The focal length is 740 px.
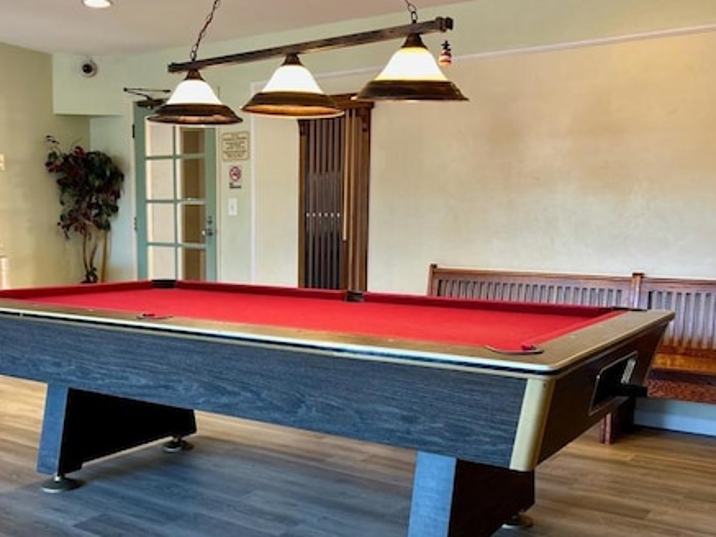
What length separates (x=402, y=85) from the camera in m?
2.58

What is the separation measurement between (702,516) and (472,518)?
1115 mm

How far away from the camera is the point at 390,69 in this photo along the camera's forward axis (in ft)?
8.66

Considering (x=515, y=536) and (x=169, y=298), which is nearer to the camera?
(x=515, y=536)

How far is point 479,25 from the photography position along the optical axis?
15.2 feet

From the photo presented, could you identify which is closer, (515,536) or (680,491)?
(515,536)

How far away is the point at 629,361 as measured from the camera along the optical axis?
2334mm

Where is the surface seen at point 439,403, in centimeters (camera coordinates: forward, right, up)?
(179, 20, -33)

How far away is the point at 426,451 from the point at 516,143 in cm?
301

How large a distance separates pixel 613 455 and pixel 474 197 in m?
1.79

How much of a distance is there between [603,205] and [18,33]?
4290 millimetres

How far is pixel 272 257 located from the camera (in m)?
5.50

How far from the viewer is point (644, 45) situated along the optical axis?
4.14 meters

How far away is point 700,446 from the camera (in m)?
3.80

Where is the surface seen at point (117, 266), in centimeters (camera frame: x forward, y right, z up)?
(650, -214, 2)

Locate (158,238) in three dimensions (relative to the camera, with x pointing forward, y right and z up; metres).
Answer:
(6.24, -1.70, 0.26)

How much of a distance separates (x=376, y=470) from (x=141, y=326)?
1496 millimetres

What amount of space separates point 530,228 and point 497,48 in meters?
1.09

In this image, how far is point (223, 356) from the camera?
6.77ft

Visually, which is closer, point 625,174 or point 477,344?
point 477,344

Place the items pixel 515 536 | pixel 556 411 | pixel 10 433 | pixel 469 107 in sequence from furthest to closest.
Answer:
pixel 469 107, pixel 10 433, pixel 515 536, pixel 556 411

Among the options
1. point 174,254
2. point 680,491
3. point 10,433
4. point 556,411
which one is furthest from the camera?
point 174,254

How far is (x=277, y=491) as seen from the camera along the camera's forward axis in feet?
9.70
